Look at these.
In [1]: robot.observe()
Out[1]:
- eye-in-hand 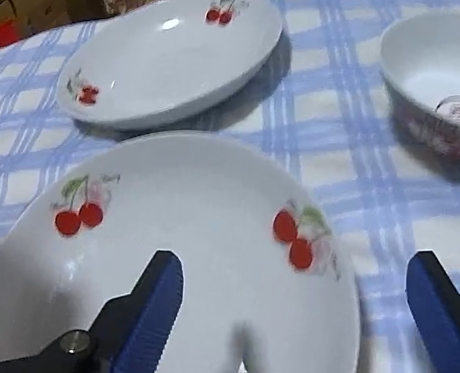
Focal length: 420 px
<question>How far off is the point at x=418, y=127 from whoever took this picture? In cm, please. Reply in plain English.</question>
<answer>Maybe 18.5 cm.</answer>
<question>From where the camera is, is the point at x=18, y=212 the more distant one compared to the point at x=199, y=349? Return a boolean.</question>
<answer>true</answer>
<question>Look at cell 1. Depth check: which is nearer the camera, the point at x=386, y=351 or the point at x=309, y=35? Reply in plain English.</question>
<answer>The nearer one is the point at x=386, y=351.</answer>
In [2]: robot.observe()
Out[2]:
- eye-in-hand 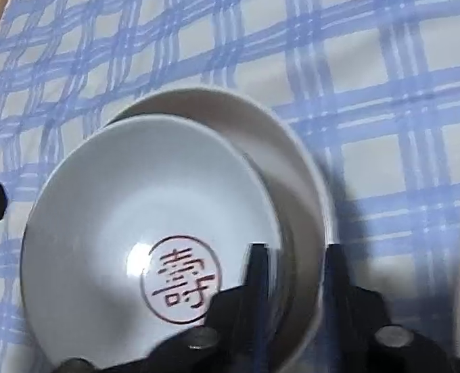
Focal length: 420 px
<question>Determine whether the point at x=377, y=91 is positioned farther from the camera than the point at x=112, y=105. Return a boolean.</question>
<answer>false</answer>
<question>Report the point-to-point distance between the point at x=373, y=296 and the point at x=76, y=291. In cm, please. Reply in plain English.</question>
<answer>Best guess: 13.9 cm.</answer>
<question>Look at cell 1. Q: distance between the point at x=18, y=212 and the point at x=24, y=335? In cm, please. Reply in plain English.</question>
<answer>Just about 8.4 cm.</answer>
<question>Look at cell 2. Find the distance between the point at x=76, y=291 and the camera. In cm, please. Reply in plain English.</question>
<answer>It's 18.0 cm away.</answer>
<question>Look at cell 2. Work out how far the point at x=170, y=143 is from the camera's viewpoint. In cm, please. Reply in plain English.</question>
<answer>Close to 16.5 cm.</answer>
